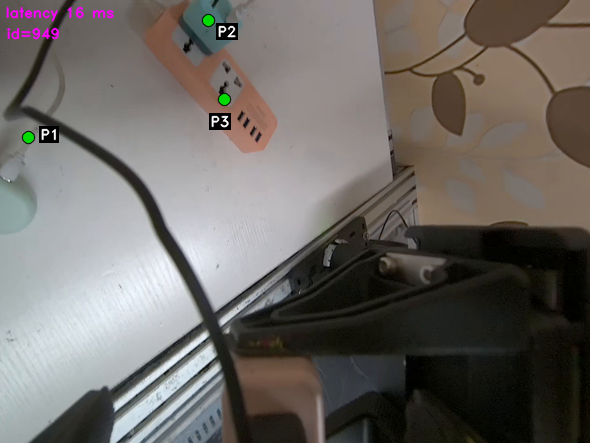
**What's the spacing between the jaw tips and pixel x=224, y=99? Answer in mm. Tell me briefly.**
Around 299 mm to pixel x=224, y=99.

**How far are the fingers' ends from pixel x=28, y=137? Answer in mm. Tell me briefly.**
I estimate 274 mm.

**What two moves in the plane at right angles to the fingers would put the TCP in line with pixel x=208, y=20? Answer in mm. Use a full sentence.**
44 mm to the left and 120 mm up should do it.

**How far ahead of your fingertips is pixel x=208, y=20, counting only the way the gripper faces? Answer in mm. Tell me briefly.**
Estimated 254 mm.

